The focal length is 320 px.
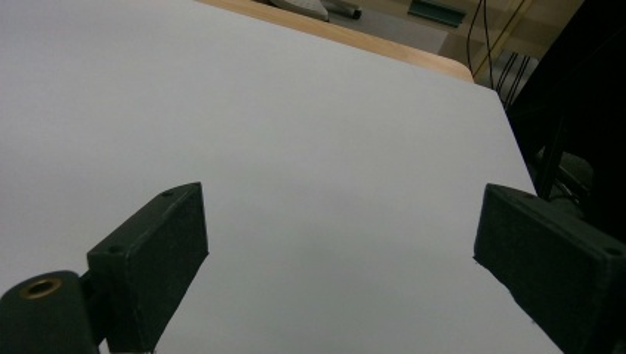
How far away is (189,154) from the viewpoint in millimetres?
206

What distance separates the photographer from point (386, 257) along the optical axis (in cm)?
18.3

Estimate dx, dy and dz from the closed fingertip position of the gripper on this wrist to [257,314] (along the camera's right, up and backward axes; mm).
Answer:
(-34, -58, -37)

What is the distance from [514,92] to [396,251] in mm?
1457

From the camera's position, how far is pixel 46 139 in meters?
0.192

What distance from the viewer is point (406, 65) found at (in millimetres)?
349

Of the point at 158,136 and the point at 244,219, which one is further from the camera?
the point at 158,136

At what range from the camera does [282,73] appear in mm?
290

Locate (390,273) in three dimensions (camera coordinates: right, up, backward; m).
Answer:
(0.043, -0.053, -0.177)

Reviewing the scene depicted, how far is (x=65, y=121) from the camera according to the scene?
204mm

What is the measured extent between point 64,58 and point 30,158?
0.108 meters

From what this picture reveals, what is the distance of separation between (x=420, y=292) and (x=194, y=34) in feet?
0.967

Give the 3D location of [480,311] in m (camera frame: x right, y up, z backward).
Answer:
(0.090, -0.073, -0.171)

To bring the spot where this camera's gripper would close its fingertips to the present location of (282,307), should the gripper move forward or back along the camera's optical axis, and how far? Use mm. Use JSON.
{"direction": "forward", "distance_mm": 41}

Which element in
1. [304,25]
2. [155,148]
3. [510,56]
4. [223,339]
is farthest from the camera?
[510,56]

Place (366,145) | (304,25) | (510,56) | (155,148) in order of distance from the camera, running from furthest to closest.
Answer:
1. (510,56)
2. (304,25)
3. (366,145)
4. (155,148)

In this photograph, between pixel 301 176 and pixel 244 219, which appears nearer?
pixel 244 219

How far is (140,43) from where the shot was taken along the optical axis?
0.279 meters

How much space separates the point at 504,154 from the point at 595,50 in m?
0.843

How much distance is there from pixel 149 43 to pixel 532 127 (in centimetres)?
111.7

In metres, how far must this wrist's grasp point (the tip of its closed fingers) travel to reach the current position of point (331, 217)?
0.084

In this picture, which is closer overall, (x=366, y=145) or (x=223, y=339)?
(x=223, y=339)

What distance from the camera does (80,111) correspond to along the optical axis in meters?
0.212

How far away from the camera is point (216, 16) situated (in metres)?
0.339

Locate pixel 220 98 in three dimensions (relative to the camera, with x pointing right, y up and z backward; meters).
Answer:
(-0.072, 0.061, -0.250)

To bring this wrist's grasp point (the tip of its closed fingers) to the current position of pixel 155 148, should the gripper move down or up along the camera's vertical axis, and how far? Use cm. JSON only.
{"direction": "up", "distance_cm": 2.5}

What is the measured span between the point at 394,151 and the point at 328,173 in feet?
0.206
